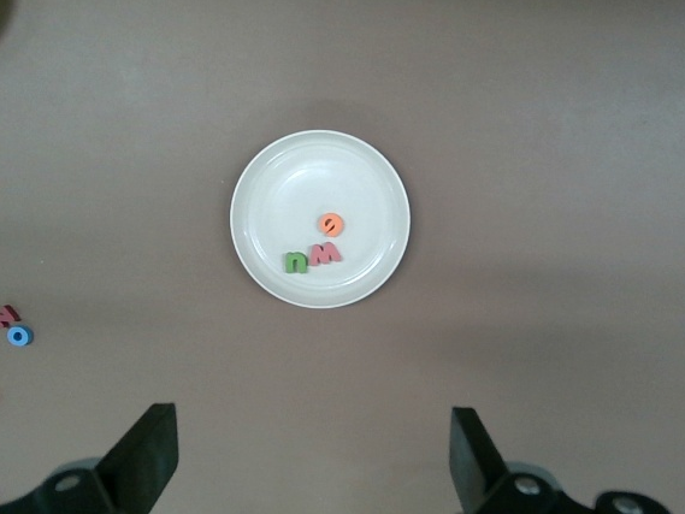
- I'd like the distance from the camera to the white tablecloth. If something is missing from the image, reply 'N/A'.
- N/A
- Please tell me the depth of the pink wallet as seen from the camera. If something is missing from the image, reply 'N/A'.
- N/A
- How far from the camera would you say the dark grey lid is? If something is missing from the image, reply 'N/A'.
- N/A
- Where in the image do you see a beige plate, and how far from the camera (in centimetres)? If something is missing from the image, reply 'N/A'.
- (272, 185), 52.2 centimetres
